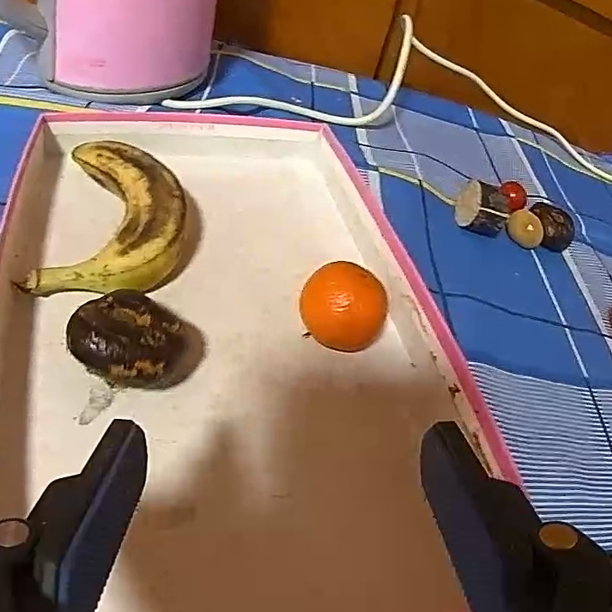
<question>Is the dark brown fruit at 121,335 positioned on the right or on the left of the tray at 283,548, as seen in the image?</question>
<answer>Left.</answer>
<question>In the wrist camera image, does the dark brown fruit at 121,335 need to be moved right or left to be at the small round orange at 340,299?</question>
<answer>Right.</answer>
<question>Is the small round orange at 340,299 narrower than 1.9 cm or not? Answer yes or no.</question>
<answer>No.</answer>
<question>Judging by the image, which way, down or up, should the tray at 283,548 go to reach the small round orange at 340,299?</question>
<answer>Up.</answer>
